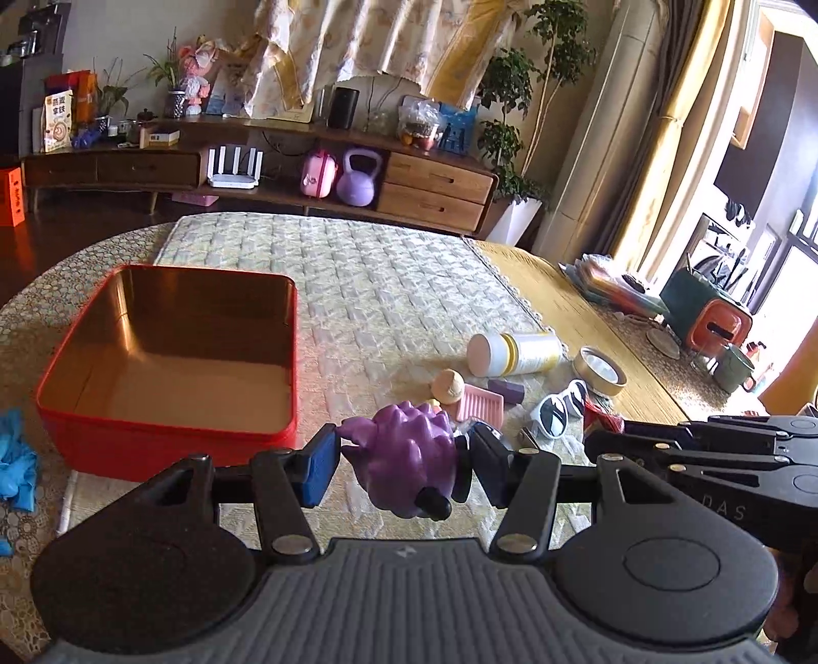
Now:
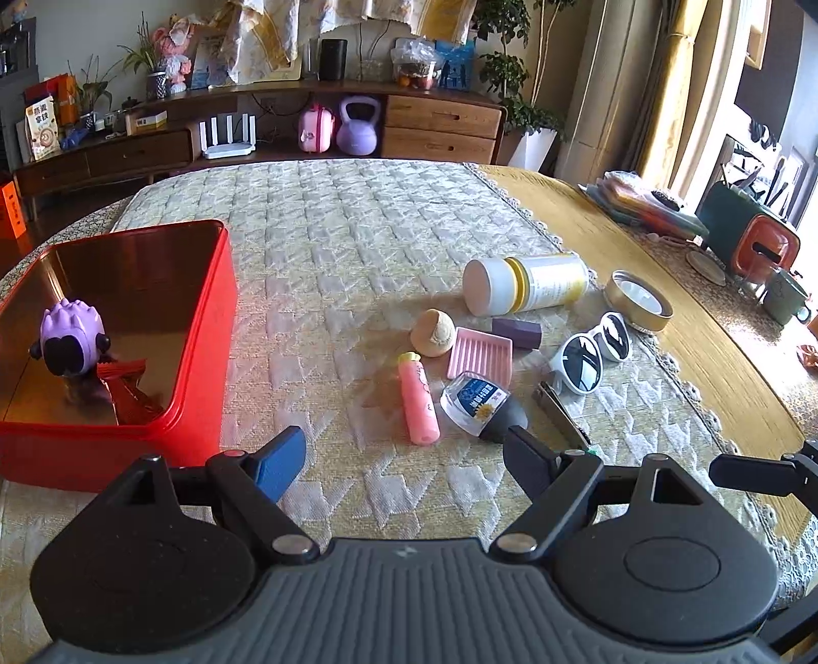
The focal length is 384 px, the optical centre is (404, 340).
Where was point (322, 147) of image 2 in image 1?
[322, 193]
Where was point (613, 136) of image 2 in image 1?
[595, 210]
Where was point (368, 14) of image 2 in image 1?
[384, 69]
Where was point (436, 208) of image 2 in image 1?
[442, 280]
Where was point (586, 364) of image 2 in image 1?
[555, 418]
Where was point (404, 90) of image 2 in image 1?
[405, 148]
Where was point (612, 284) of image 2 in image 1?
[580, 357]
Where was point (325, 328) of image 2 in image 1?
[365, 375]
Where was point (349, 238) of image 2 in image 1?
[375, 301]
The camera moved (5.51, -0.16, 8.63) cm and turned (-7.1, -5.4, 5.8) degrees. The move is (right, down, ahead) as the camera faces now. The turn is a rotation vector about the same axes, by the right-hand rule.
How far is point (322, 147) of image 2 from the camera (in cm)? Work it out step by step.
In image 1: (322, 193)
Lens distortion: too large to triangulate
Estimated depth ≈ 146.3 cm
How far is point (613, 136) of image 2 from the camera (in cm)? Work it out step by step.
In image 1: (595, 210)
Lens distortion: too large to triangulate
Estimated depth ≈ 141.9 cm
